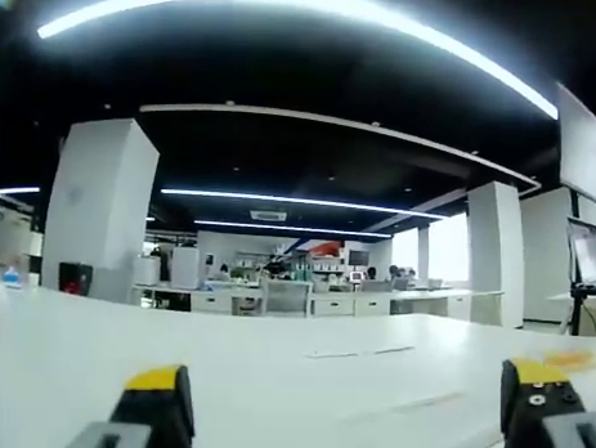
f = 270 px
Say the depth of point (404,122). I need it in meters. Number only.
3.02
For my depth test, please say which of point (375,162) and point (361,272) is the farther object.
point (361,272)
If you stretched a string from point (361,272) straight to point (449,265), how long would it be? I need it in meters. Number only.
2.39
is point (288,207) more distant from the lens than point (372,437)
yes
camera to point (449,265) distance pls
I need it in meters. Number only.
5.87
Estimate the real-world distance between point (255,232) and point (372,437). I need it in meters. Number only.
5.91
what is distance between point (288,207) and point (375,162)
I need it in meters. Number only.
2.31
